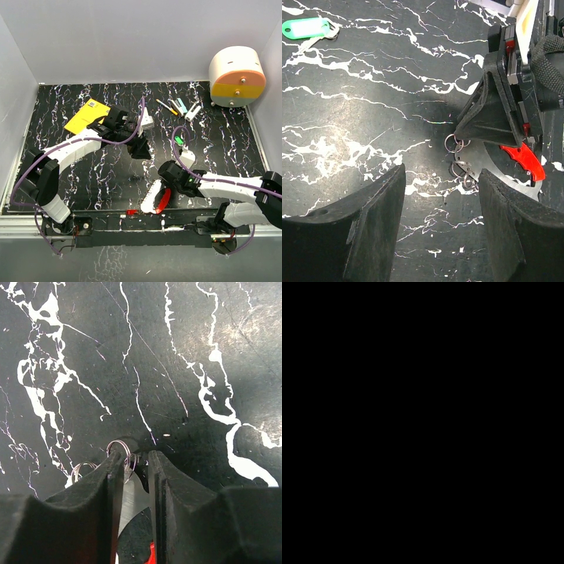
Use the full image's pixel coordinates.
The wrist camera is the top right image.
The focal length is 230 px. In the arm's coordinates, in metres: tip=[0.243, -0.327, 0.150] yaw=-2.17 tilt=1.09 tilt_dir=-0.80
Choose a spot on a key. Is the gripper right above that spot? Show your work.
Key: at (315, 41)
Where the gripper would land: (401, 177)
Gap right in the image ≈ -0.106 m
Gap up in the image ≈ 0.149 m
Image right, in the arm's axes = (cos(yaw), sin(yaw)) = (cos(-2.17), sin(-2.17)) = (-0.564, -0.826)
Image up, in the arm's axes = (-sin(yaw), cos(yaw)) = (0.826, -0.564)
Move = gap right × image right + gap up × image up = -0.106 × (-0.564, -0.826) + 0.149 × (0.826, -0.564) = (0.183, 0.004) m
New position = tip + move = (0.243, -0.327) + (0.183, 0.004) = (0.426, -0.323) m
Distance to move = √(0.183² + 0.004²) = 0.183 m
Lined up (within 0.02 m)? 0.183 ≥ 0.02, so no
